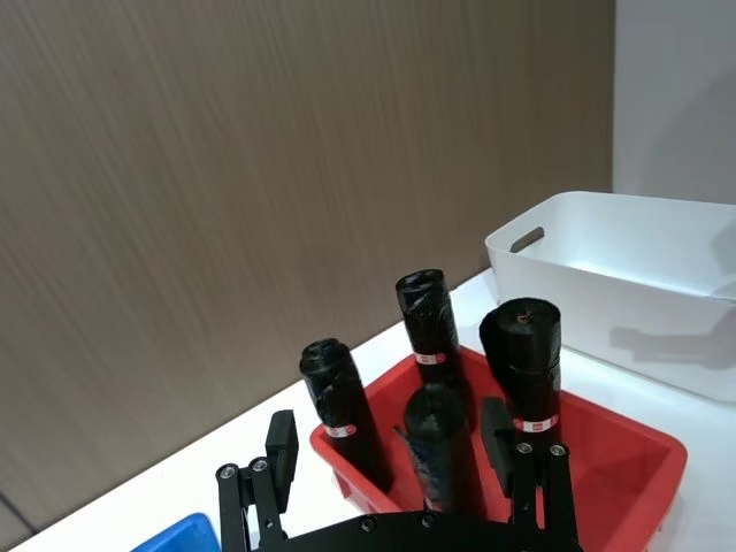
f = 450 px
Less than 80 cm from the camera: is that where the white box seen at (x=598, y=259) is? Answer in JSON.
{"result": true}
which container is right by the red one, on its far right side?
The white bin is next to the red one.
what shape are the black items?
They're roughly cylindrical, like rolls.
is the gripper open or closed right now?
It's open, with the two fingers apart.
